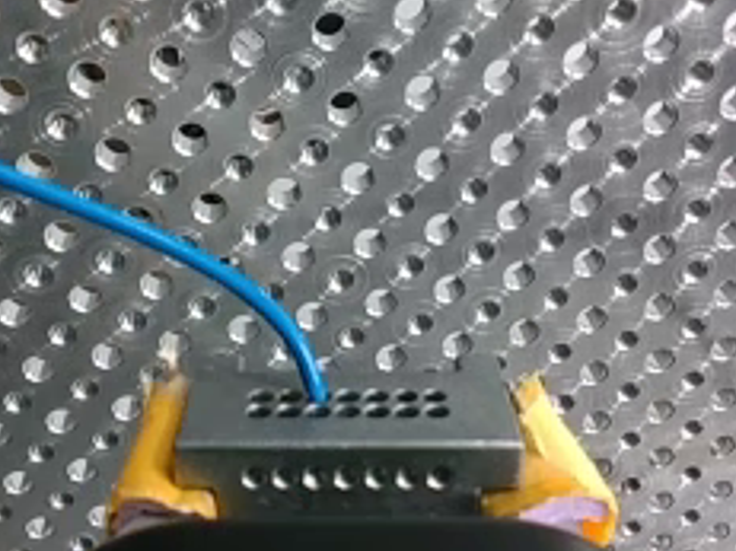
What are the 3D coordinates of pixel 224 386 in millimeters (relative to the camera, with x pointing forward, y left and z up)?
(124, 19, -14)

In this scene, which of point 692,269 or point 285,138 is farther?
point 692,269

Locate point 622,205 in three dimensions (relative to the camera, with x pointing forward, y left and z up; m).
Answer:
(0.266, -0.070, 0.019)

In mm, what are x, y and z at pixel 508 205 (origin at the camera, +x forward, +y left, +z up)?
(264, -38, 19)

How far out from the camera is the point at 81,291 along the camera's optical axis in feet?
0.865

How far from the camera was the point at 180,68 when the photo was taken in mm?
234

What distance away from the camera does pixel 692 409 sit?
0.307 meters

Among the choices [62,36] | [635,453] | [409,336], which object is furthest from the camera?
[635,453]

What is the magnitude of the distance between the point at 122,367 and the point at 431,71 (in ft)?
0.400

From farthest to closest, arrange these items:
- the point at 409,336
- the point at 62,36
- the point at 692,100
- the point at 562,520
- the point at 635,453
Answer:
the point at 635,453 > the point at 409,336 > the point at 692,100 > the point at 62,36 > the point at 562,520

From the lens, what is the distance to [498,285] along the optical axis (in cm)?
27.5

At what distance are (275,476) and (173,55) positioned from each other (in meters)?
0.146

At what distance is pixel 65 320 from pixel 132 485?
0.536 feet

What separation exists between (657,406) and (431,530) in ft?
0.793

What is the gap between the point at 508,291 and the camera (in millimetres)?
276

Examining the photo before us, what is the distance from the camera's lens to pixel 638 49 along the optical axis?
0.243m

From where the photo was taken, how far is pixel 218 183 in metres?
0.249

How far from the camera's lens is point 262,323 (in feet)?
0.895

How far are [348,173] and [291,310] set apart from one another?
1.76 inches

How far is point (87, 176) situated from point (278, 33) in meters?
0.062

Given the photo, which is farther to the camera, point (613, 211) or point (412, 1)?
point (613, 211)

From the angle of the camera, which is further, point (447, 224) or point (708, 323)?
point (708, 323)

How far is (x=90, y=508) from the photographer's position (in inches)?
11.90
